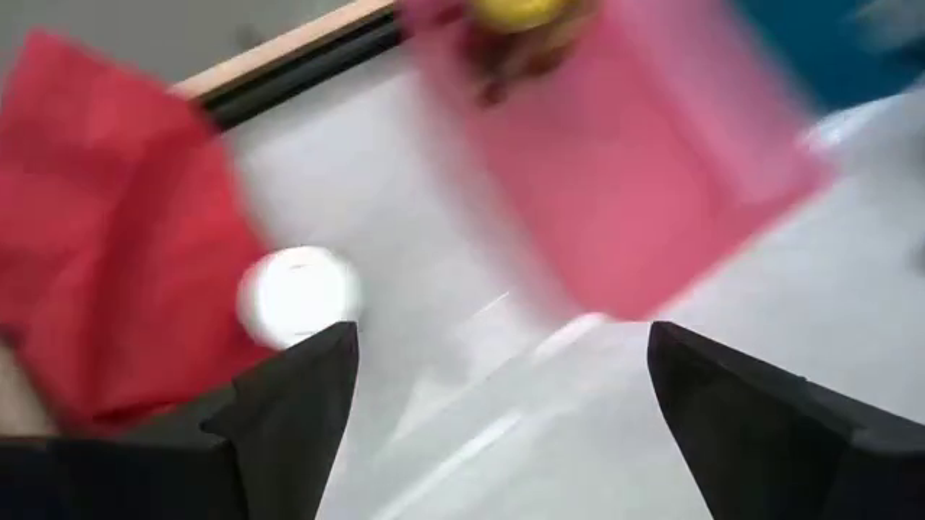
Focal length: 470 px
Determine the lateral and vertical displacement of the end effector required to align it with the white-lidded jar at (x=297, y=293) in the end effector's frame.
The gripper should go 8.4 centimetres to the left and 2.7 centimetres down.

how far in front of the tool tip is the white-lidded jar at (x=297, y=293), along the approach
About 9.1 centimetres, forward only.

